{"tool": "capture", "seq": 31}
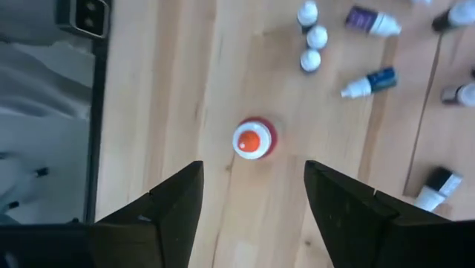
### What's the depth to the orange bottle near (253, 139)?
Its depth is about 17.0 cm.

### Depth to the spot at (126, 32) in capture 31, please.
Looks like 30.3 cm.

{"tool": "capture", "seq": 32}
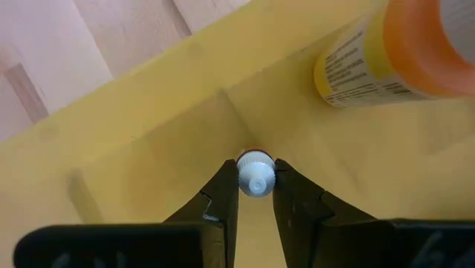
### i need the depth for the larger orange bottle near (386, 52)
6.5 cm from the camera.

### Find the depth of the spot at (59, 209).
Its depth is about 14.2 cm.

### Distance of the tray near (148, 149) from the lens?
Its depth is about 13.8 cm.

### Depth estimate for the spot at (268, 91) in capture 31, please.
The depth is 26.4 cm.

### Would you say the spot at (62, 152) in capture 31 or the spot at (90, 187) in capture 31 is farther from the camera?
Probably the spot at (62, 152) in capture 31.

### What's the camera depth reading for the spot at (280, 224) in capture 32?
9.4 cm or so.

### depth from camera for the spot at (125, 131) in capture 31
Roughly 31.4 cm from the viewpoint.

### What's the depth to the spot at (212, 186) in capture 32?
Somewhere near 7.9 cm.

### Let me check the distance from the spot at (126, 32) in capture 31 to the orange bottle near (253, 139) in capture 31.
roughly 23.9 cm

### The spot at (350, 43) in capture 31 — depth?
Estimated at 23.9 cm.

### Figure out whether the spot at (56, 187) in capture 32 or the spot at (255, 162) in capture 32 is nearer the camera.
The nearer one is the spot at (255, 162) in capture 32.

